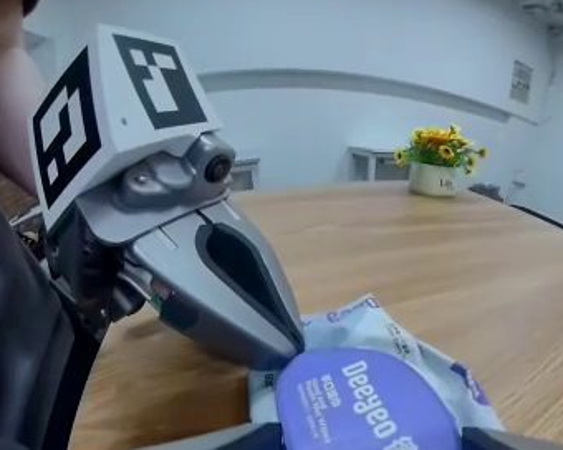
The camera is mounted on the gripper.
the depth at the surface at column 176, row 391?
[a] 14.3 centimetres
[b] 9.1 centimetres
a
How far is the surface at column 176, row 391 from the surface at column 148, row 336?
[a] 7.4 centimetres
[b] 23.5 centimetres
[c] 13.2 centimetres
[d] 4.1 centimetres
a
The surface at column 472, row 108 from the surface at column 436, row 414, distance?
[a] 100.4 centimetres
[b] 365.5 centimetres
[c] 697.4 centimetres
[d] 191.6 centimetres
b
